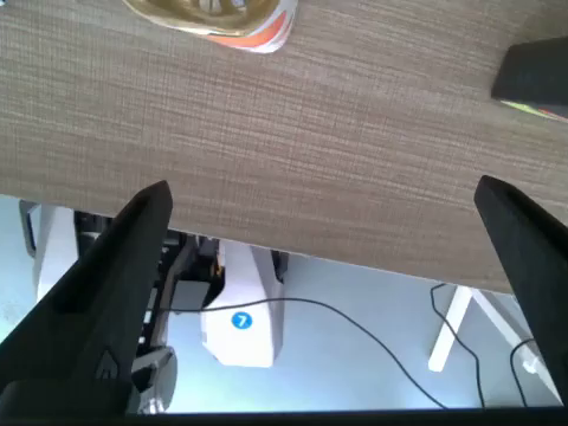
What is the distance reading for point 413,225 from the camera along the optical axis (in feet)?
0.852

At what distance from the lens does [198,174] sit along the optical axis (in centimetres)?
25.1

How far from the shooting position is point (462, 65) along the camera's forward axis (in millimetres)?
227

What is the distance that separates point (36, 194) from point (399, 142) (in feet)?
0.787

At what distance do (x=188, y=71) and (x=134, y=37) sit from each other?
0.036m

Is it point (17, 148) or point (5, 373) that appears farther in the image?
point (17, 148)

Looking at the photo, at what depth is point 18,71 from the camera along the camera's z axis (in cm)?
23.4

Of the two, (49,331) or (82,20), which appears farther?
(82,20)

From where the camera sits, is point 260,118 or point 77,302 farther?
point 260,118

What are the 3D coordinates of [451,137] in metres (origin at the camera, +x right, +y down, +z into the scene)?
(0.106, -0.047, 0.241)

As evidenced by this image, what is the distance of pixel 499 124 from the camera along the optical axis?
0.779 feet

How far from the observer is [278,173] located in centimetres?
25.0

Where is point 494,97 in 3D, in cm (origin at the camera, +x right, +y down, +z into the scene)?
(12.8, -7.0, 23.1)

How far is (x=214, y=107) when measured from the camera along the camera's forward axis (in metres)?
0.238

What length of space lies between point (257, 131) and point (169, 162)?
0.197 ft

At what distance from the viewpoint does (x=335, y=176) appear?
0.250 m

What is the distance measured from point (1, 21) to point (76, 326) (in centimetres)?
23.9

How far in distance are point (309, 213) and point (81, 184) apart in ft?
0.497

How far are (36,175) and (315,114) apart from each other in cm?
18.6

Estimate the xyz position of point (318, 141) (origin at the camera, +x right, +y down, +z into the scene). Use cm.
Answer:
(2.2, -4.5, 24.3)

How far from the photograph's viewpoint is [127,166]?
0.251m
